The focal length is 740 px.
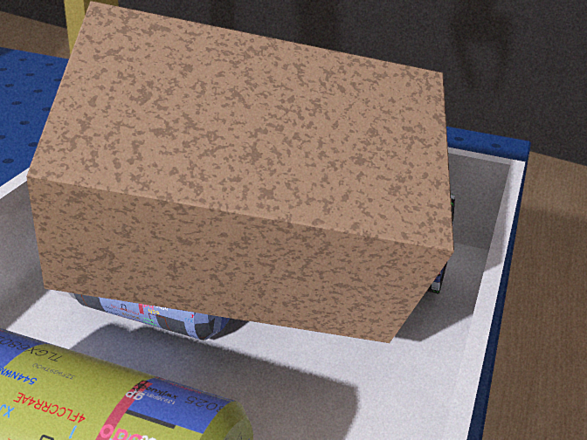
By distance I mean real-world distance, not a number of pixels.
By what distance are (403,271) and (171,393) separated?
0.398ft

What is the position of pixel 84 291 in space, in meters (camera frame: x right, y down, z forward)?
(-0.110, 0.037, 0.387)

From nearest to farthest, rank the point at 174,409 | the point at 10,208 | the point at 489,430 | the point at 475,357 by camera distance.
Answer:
the point at 174,409
the point at 475,357
the point at 10,208
the point at 489,430

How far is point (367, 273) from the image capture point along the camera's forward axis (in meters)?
0.35

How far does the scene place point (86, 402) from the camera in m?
0.29

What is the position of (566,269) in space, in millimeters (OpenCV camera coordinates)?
(824, 149, 2226)

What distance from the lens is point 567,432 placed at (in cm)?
166.7

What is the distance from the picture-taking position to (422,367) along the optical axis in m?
0.44

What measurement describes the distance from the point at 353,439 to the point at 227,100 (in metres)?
0.19

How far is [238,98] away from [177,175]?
5.7 centimetres

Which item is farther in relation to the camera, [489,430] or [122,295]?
[489,430]

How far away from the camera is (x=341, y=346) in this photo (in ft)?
1.48

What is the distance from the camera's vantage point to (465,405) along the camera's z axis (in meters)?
0.31

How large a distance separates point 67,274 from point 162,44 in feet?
0.41

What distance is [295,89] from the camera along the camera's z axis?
1.207ft

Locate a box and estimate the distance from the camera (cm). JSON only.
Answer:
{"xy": [242, 177], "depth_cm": 33.0}

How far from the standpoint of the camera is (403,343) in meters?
0.46
